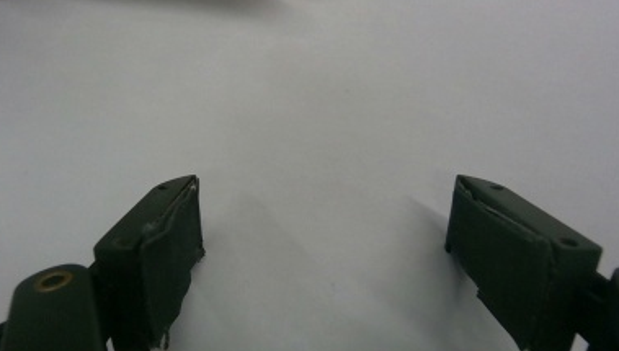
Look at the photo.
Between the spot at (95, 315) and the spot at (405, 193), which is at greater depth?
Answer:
spot at (405, 193)
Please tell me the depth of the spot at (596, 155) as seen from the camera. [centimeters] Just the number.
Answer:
12.5
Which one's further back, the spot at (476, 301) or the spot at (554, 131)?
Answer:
spot at (554, 131)
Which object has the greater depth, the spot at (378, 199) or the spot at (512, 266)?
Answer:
spot at (378, 199)
